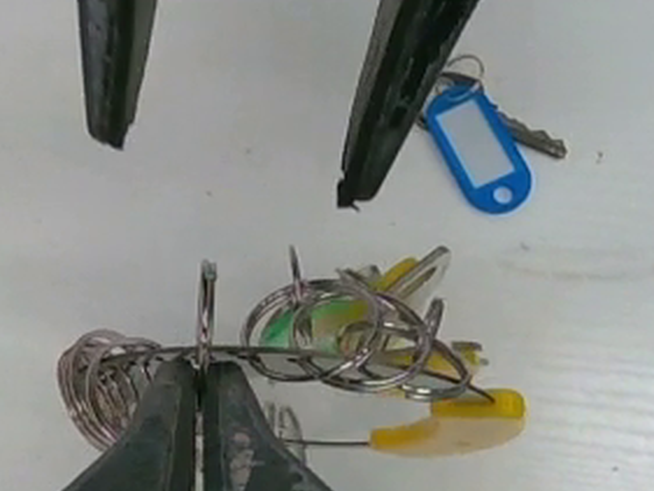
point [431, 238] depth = 302 mm.
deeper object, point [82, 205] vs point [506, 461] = Point [82, 205].
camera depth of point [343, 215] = 309 mm.
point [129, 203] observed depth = 321 mm.
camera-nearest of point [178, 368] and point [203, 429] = Point [203, 429].
